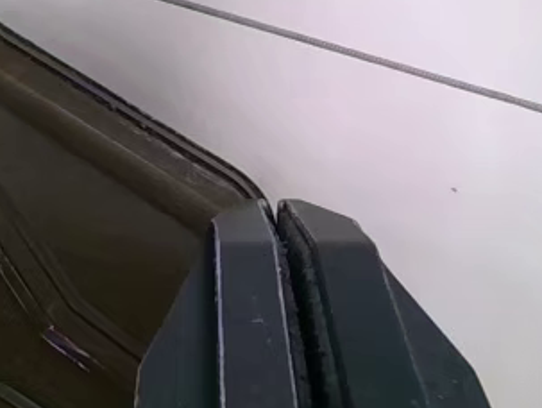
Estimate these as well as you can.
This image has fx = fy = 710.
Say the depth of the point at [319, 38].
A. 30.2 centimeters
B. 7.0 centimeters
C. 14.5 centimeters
C

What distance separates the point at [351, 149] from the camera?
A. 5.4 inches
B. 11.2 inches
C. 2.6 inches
A

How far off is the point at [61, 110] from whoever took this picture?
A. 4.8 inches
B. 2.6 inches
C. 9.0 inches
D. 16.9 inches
A

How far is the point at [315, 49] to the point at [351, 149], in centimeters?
2.3 centimeters

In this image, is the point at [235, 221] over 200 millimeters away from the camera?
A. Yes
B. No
B

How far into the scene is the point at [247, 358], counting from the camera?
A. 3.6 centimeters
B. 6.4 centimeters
B

